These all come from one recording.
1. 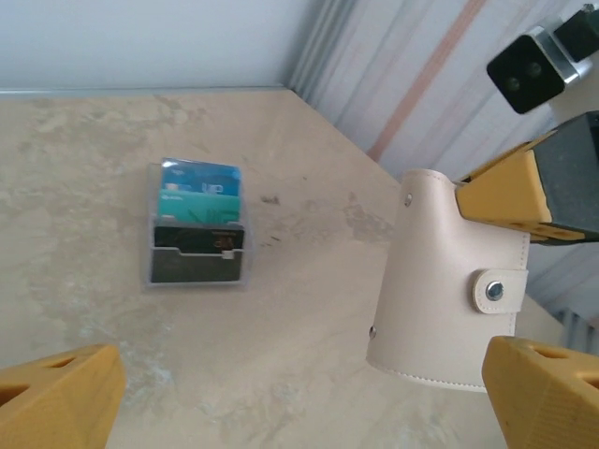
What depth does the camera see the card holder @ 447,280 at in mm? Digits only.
177

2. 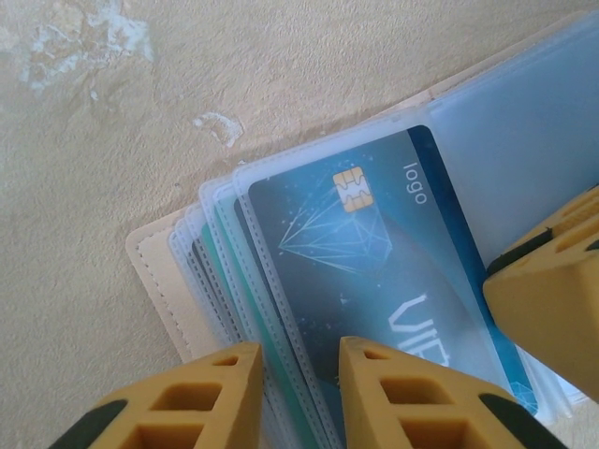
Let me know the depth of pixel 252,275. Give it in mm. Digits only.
97

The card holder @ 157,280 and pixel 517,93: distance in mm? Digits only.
125

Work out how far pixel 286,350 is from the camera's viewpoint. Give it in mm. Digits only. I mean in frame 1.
364

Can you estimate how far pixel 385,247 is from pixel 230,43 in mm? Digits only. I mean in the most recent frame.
80

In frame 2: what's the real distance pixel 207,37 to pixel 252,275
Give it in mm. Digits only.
77

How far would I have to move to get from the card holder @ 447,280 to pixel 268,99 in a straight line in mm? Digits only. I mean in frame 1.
655

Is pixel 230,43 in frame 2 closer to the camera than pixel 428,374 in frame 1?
yes

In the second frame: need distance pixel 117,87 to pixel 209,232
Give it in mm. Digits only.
57

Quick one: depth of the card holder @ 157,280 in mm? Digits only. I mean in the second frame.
107

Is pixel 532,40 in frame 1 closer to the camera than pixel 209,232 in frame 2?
no

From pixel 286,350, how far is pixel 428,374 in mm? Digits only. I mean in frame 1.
208

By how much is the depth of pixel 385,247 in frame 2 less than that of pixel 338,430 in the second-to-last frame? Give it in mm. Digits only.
229

